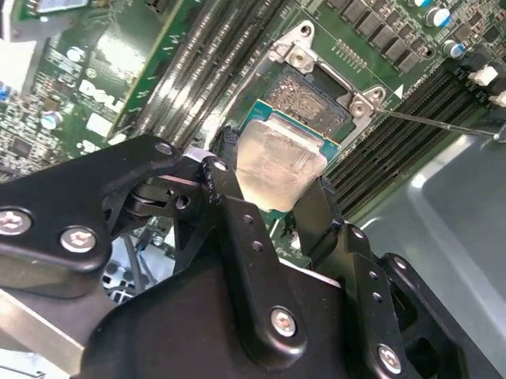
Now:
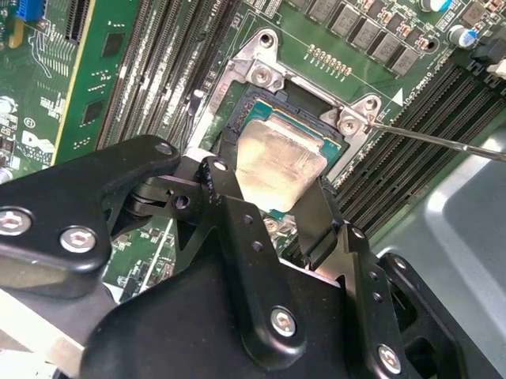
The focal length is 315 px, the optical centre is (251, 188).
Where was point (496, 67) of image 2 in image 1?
[475, 75]
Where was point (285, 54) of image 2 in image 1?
[317, 43]
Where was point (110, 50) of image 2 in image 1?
[187, 18]
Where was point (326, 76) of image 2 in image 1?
[346, 67]
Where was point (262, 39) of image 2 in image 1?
[302, 29]
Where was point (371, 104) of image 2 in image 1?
[377, 94]
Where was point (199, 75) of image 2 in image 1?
[247, 51]
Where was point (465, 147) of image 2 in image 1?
[448, 126]
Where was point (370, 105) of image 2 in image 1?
[376, 95]
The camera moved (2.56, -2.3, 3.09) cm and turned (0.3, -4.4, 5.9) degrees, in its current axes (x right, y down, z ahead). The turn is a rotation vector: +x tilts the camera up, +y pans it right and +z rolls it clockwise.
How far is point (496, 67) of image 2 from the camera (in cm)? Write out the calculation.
Same point in image 1: (475, 75)
Lens distortion: small
Without the rotation = (475, 75) rotated by (-0.3, 4.4, -5.9) degrees = (499, 45)
Shift in y = 45 - 67 = -22 px
Pixels from centre = 45 - 188 = -143 px
Depth = (focal length * move down - pixels from centre * move ahead) / shift = (315 * (-2.3) - (-143) * 3.09) / (-22) = (-724.5 - (-441.87)) / (-22) = -282.63 / (-22) = 12.8 cm
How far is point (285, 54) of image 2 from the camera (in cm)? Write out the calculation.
Same point in image 1: (317, 43)
Lens distortion: small
Without the rotation = (317, 43) rotated by (-0.3, 4.4, -5.9) degrees = (327, 35)
Shift in x = 327 - 285 = 42 px
Pixels from centre = 327 - 251 = 76 px
Depth = (focal length * move right - pixels from centre * move ahead) / shift = (315 * 2.56 - 76 * 3.09) / 42 = (806.4 - 234.84) / 42 = 571.56 / 42 = 13.6 cm
